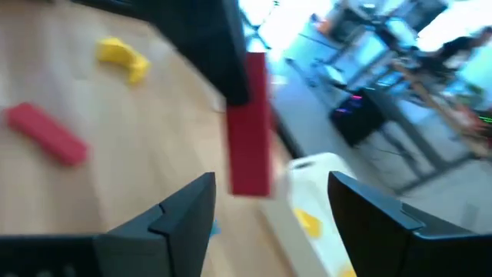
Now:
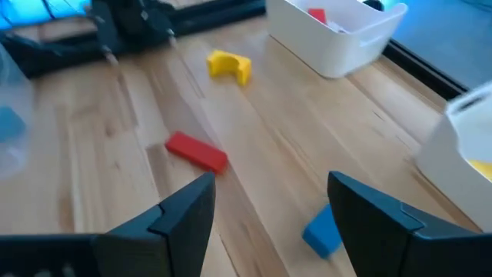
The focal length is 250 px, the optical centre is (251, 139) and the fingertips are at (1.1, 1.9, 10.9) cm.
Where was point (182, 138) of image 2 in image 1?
[34, 112]
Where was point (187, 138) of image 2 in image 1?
[40, 115]
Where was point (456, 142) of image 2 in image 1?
[290, 192]
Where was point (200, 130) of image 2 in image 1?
[61, 110]
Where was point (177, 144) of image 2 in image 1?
[26, 118]
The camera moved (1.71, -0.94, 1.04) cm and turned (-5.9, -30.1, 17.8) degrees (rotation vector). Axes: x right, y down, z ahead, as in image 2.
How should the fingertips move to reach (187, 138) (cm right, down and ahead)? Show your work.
In image 1: (40, 115)
Lens distortion: small
With the camera's turn undone = (40, 115) rotated by (5.9, 30.1, -17.8) degrees = (203, 131)
Disparity in x = 203 − 187 = 16 px
Pixels from centre = 203 − 251 = -48 px
Depth = (focal length × move right − pixels from centre × move ahead) / disparity = (250 × 1.71 − (-48) × 1.04) / 16 = (427.5 − (-49.92)) / 16 = 477.42 / 16 = 29.8 cm
Right of the camera = (x − centre x) × depth / focal length = (187 − 251) × 29.8 / 250 = -7.6 cm
Down from the camera = (y − centre y) × depth / focal length = (138 − 139) × 29.8 / 250 = -0.1 cm
Offset = (right, down, depth) − fingertips = (-7.6, -0.1, 29.8) − (1.1, 1.9, 10.9) = (-8.7, -2.0, 18.9) cm
Between the fingers? no
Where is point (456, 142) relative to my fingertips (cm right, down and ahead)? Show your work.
In image 1: (290, 192)
Lens distortion: small, but the shift is too small to rely on once the turn is undone
Estimated depth ≈ 23.1 cm
Right of the camera ≈ 19.2 cm
Down from the camera ≈ 0.3 cm
Offset = (right, down, depth) − fingertips = (19.2, 0.3, 23.1) − (1.1, 1.9, 10.9) = (18.1, -1.6, 12.2) cm
Between the fingers? no
